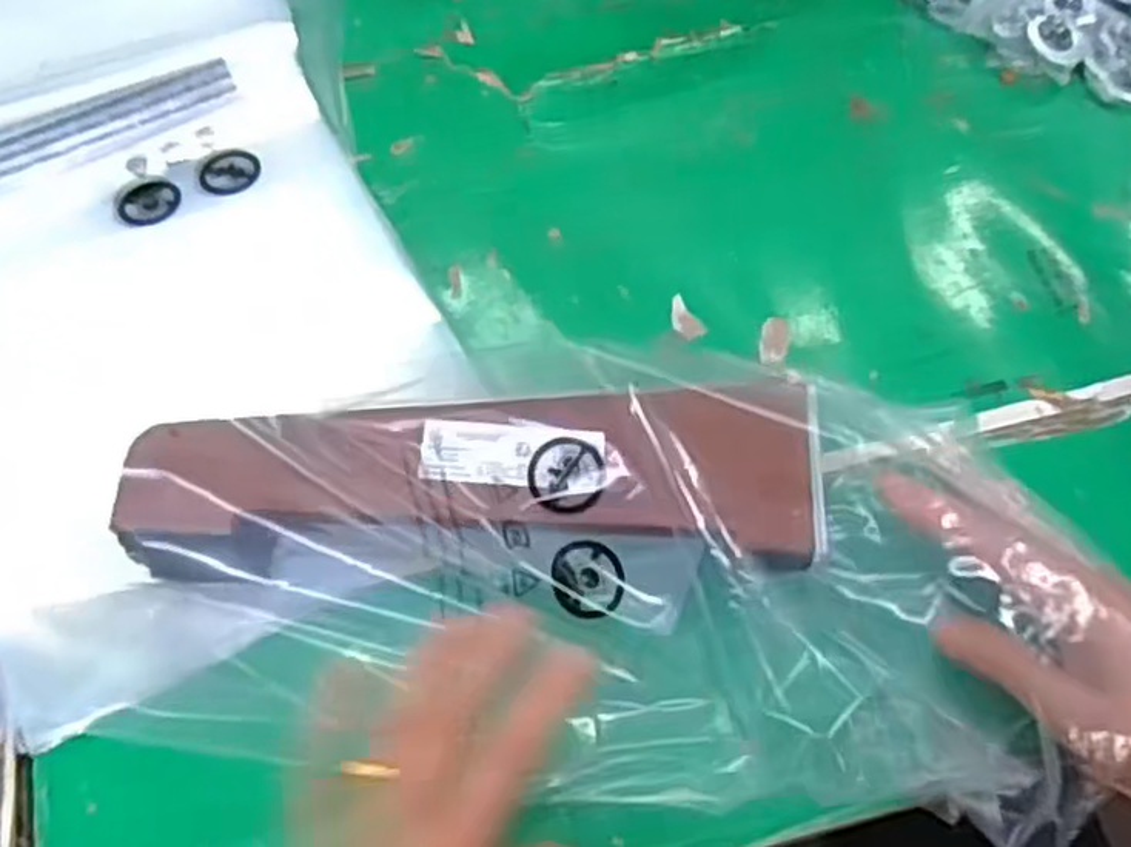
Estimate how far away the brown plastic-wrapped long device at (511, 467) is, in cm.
45.0
